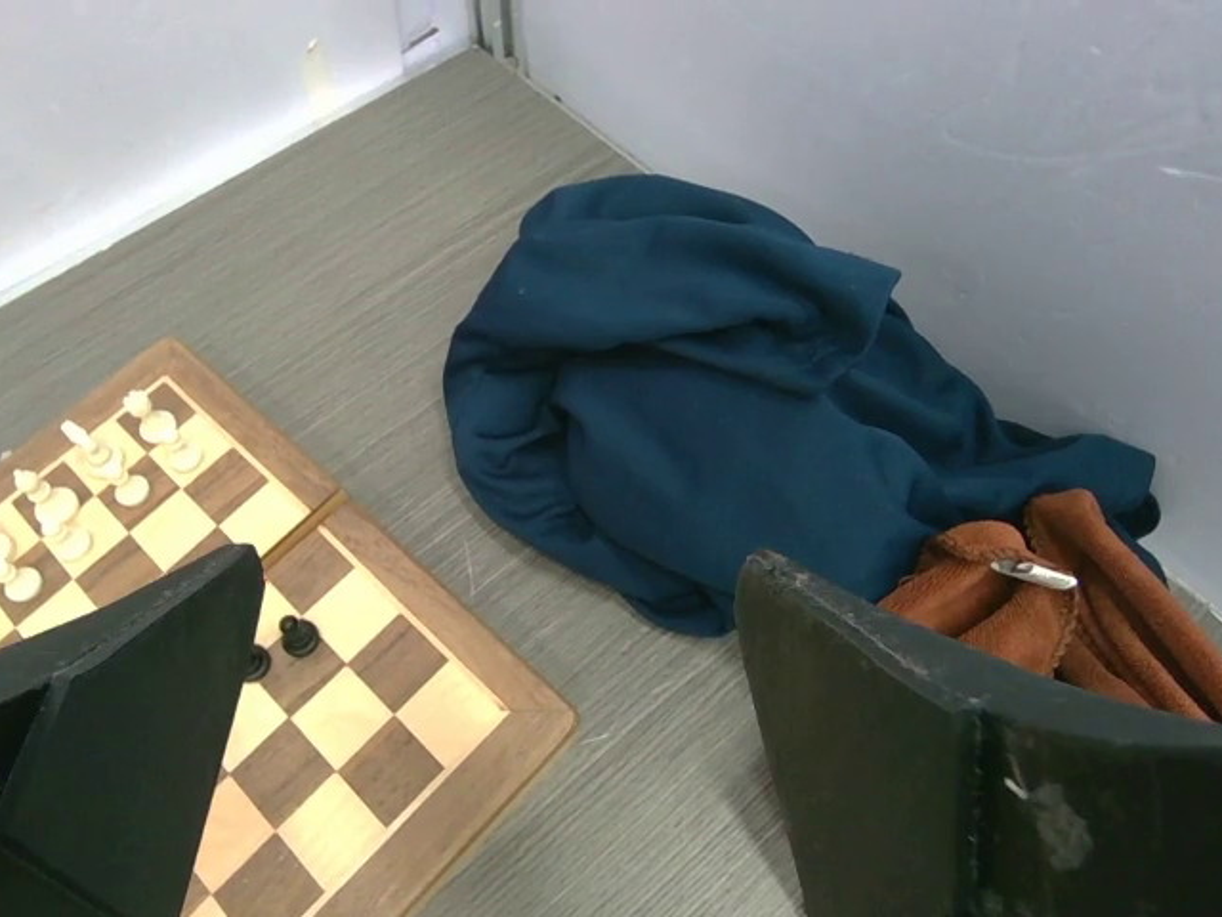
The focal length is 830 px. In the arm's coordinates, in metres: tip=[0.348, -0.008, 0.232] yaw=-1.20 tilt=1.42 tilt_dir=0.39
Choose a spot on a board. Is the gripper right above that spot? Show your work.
Board: pixel (396, 730)
Where the gripper would land: (554, 789)
Offset right in the image ≈ -0.061 m
Offset up in the image ≈ 0.019 m
Image right, in the arm's axes = (cos(yaw), sin(yaw)) = (cos(-1.20), sin(-1.20)) = (0.362, -0.932)
Image up, in the arm's axes = (-sin(yaw), cos(yaw)) = (0.932, 0.362)
Move = offset right × image right + offset up × image up = -0.061 × (0.362, -0.932) + 0.019 × (0.932, 0.362) = (-0.004, 0.064) m
New position = tip + move = (0.348, -0.008) + (-0.004, 0.064) = (0.344, 0.056) m
Length of the move = √((-0.004)² + 0.064²) = 0.064 m
Lined up (within 0.02 m)? 0.064 ≥ 0.02, so no
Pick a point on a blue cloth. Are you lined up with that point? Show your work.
Blue cloth: pixel (711, 409)
Where the gripper would land: (554, 789)
Offset right in the image ≈ 0.068 m
Offset up in the image ≈ 0.124 m
Image right, in the arm's axes = (cos(yaw), sin(yaw)) = (cos(-1.20), sin(-1.20)) = (0.362, -0.932)
Image up, in the arm's axes = (-sin(yaw), cos(yaw)) = (0.932, 0.362)
Move = offset right × image right + offset up × image up = 0.068 × (0.362, -0.932) + 0.124 × (0.932, 0.362) = (0.140, -0.018) m
New position = tip + move = (0.348, -0.008) + (0.140, -0.018) = (0.488, -0.026) m
Length of the move = √(0.140² + (-0.018)²) = 0.141 m
Lined up (within 0.02 m)? 0.141 ≥ 0.02, so no
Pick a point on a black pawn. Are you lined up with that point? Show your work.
Black pawn: pixel (300, 635)
Where the gripper would land: (554, 789)
Offset right in the image ≈ -0.102 m
Offset up in the image ≈ 0.056 m
Image right, in the arm's axes = (cos(yaw), sin(yaw)) = (cos(-1.20), sin(-1.20)) = (0.362, -0.932)
Image up, in the arm's axes = (-sin(yaw), cos(yaw)) = (0.932, 0.362)
Move = offset right × image right + offset up × image up = -0.102 × (0.362, -0.932) + 0.056 × (0.932, 0.362) = (0.015, 0.115) m
New position = tip + move = (0.348, -0.008) + (0.015, 0.115) = (0.363, 0.107) m
Length of the move = √(0.015² + 0.115²) = 0.116 m
Lined up (within 0.02 m)? 0.116 ≥ 0.02, so no
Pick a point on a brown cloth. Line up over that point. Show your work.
Brown cloth: pixel (1104, 635)
Where the gripper would land: (554, 789)
Offset right in the image ≈ 0.216 m
Offset up in the image ≈ 0.046 m
Image right, in the arm's axes = (cos(yaw), sin(yaw)) = (cos(-1.20), sin(-1.20)) = (0.362, -0.932)
Image up, in the arm's axes = (-sin(yaw), cos(yaw)) = (0.932, 0.362)
Move = offset right × image right + offset up × image up = 0.216 × (0.362, -0.932) + 0.046 × (0.932, 0.362) = (0.121, -0.185) m
New position = tip + move = (0.348, -0.008) + (0.121, -0.185) = (0.469, -0.193) m
Length of the move = √(0.121² + (-0.185)²) = 0.221 m
Lined up already (within 0.02 m)? 0.221 ≥ 0.02, so no
